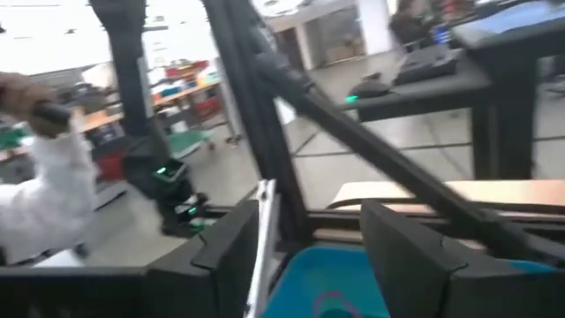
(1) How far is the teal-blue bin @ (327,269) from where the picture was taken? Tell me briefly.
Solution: Close to 25.2 cm.
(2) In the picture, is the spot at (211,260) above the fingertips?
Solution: No.
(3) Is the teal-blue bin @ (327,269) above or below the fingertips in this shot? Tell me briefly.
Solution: The teal-blue bin @ (327,269) appears below the fingertips in the shot.
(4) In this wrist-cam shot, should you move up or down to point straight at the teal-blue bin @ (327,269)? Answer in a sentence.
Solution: Head down to aim at the teal-blue bin @ (327,269).
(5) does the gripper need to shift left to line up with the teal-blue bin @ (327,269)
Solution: No.
